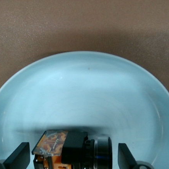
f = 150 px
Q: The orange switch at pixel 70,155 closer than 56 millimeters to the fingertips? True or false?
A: true
